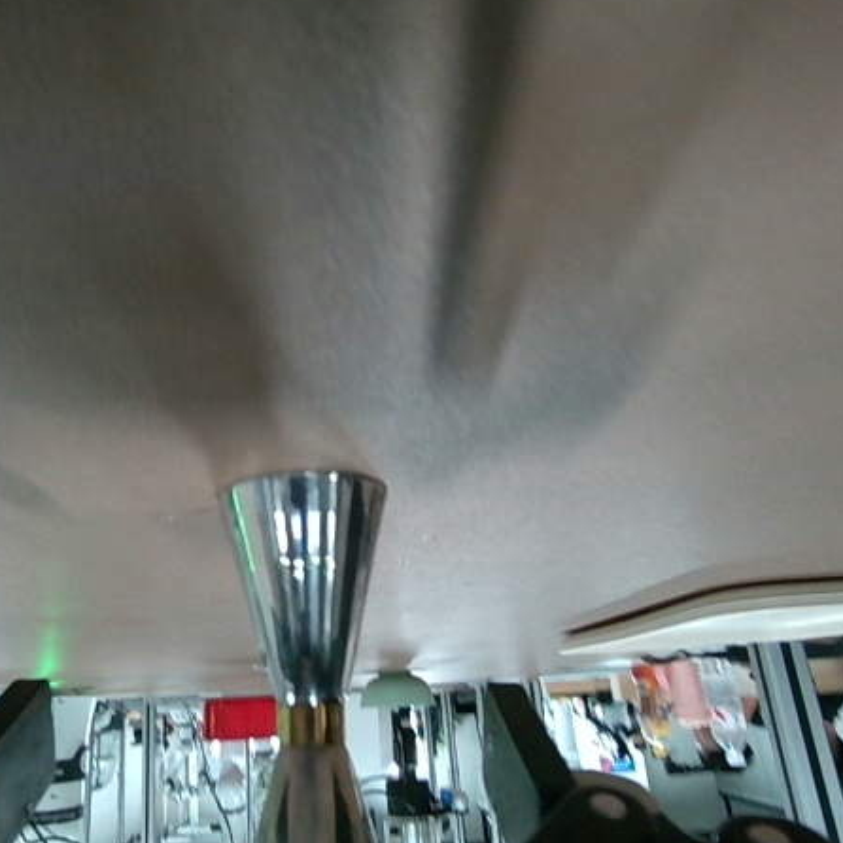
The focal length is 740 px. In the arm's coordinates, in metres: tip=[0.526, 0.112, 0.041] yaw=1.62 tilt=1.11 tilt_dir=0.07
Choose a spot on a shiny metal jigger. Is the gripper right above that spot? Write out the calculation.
Shiny metal jigger: at (305, 562)
Spot straight below the gripper: (268, 725)
Gap right in the image ≈ 0.011 m
Gap up in the image ≈ 0.012 m
Image right, in the arm's axes = (cos(yaw), sin(yaw)) = (cos(1.62), sin(1.62)) = (-0.049, 0.999)
Image up, in the arm's axes = (-sin(yaw), cos(yaw)) = (-0.999, -0.049)
Move = gap right × image right + gap up × image up = 0.011 × (-0.049, 0.999) + 0.012 × (-0.999, -0.049) = (-0.013, 0.010) m
Goal = tip + move = (0.526, 0.112) + (-0.013, 0.010) = (0.513, 0.122) m
Length of the move = √((-0.013)² + 0.010²) = 0.016 m
Lined up (within 0.02 m)? 0.016 < 0.02, so yes
